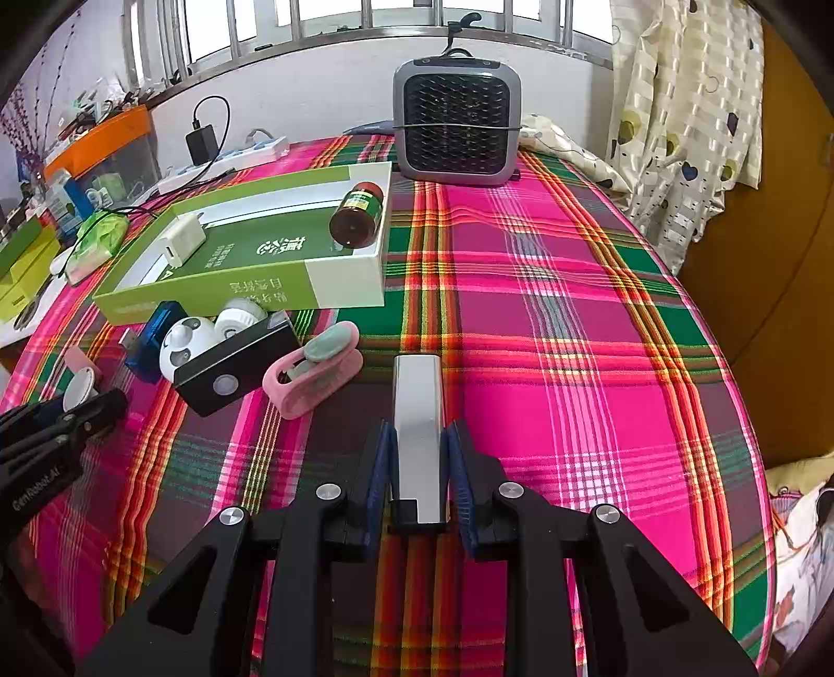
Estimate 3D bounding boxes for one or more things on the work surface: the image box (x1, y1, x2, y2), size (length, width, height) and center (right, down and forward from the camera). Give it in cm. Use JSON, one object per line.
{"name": "pink clip", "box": [263, 322, 363, 419], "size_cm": [4.8, 1.7, 1.9], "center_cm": [-4.2, 1.7, 13.6]}

